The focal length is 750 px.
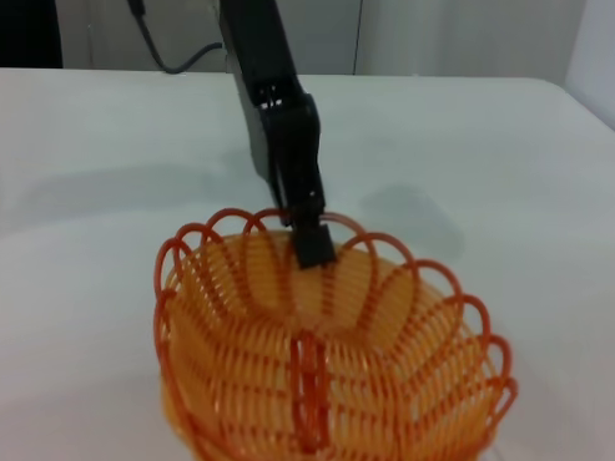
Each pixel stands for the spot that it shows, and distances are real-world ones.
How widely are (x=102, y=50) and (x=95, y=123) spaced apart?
1.112m

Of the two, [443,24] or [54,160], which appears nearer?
[54,160]

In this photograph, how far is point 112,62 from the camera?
5.549ft

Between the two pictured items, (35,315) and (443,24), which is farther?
(443,24)

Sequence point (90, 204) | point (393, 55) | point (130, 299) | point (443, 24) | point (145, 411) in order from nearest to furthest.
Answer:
point (145, 411) < point (130, 299) < point (90, 204) < point (443, 24) < point (393, 55)

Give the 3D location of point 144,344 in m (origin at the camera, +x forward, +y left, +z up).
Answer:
(0.415, 0.089, -0.062)

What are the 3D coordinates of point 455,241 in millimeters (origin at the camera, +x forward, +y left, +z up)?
(534, -105, -8)

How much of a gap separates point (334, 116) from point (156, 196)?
21.6 centimetres

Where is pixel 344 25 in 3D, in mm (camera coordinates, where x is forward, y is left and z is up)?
(1635, -81, 446)

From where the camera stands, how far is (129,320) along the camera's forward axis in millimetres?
430

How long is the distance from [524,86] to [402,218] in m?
0.339

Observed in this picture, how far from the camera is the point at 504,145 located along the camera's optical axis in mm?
678

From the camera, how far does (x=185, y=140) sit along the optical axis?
0.625m

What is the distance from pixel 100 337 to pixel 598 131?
521 millimetres

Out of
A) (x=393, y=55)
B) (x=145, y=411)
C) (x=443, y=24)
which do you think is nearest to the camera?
(x=145, y=411)

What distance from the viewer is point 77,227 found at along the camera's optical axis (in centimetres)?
50.3

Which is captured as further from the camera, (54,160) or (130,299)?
(54,160)

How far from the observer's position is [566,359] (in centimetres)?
44.0

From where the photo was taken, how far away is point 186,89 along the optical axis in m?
0.713

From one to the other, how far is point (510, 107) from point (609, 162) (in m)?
0.124

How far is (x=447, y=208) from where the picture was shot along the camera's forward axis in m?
0.572

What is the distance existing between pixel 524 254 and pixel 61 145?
0.361 m

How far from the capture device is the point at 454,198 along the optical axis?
0.587 meters
